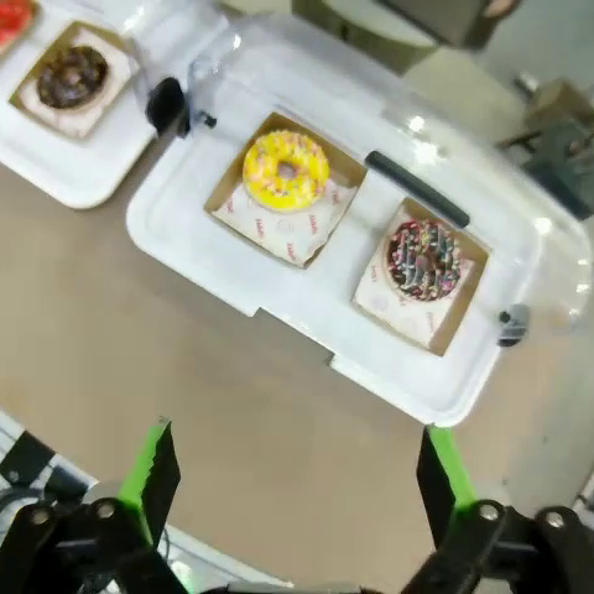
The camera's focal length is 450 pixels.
1. Give me the width of the yellow donut near x=281, y=149, please. Answer in millimeters.
91 mm
2. How far is the yellow donut near x=281, y=149 from me, looking through this camera? Answer in millimeters.
467 mm
